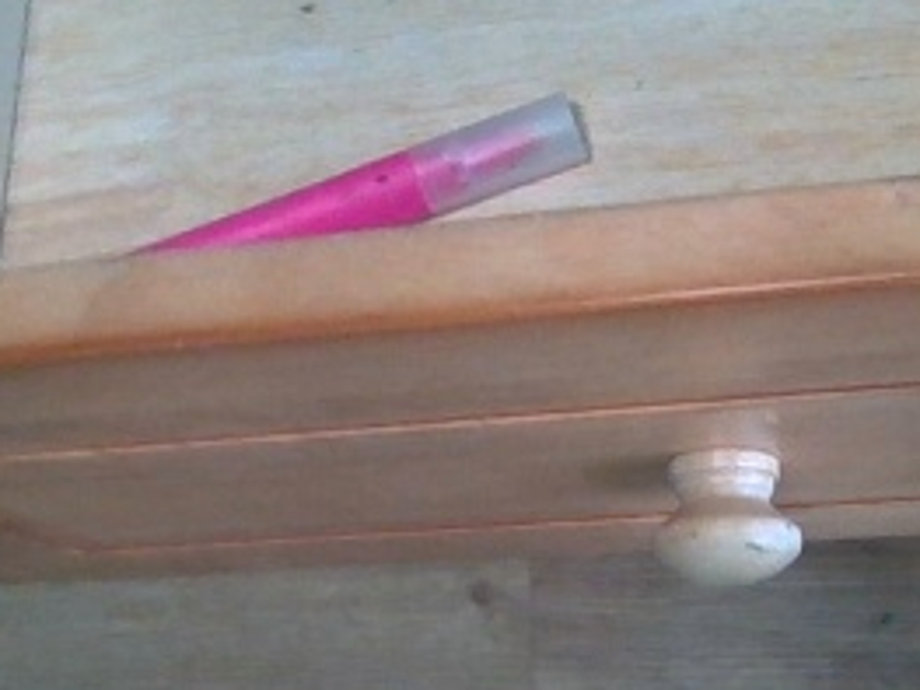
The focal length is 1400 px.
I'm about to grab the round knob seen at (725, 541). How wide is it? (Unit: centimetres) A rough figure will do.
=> 2 centimetres
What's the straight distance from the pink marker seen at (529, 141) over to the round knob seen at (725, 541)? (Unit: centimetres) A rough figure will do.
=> 11 centimetres
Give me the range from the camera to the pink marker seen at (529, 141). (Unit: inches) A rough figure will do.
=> 11 inches
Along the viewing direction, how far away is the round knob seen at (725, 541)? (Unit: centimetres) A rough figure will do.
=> 22 centimetres
